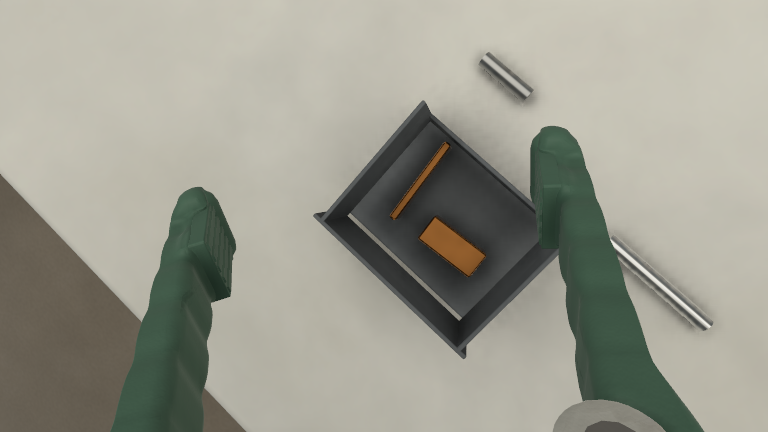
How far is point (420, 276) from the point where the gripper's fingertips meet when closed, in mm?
177

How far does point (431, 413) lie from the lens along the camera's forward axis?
35.3cm

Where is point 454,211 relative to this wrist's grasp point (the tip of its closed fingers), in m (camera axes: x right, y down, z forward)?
(0.059, 0.007, 0.155)

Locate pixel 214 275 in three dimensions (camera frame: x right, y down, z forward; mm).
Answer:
(-59, 21, 148)

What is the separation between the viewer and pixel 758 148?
29.5cm

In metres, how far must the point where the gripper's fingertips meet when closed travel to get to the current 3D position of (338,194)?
0.184

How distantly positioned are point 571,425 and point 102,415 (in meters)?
1.651

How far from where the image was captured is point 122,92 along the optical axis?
1.282 ft

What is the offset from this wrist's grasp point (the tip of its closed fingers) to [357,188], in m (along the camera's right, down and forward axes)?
(-0.014, -0.008, 0.103)

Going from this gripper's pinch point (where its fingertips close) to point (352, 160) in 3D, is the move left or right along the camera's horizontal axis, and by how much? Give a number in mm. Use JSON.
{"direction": "left", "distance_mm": 22}

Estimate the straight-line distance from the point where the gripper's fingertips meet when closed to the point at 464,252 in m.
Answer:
0.152

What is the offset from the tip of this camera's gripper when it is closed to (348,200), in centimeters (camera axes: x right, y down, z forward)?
(-2.0, 0.0, 10.8)

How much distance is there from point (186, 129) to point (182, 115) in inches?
0.51

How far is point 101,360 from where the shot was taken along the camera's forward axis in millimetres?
1308

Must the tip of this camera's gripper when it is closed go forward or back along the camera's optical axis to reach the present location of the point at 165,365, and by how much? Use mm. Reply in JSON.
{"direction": "back", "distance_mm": 77}

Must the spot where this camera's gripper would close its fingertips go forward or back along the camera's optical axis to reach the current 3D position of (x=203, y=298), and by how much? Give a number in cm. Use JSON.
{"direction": "back", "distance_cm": 4.1}

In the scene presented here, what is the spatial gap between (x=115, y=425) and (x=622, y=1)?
0.371m

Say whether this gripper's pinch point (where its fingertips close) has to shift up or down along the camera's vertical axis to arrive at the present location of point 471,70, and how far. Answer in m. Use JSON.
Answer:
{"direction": "up", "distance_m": 0.102}

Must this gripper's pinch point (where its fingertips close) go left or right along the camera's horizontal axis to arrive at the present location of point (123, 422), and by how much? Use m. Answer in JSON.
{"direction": "left", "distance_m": 0.049}

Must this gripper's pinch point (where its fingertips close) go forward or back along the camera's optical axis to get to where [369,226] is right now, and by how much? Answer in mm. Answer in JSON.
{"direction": "forward", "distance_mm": 169}
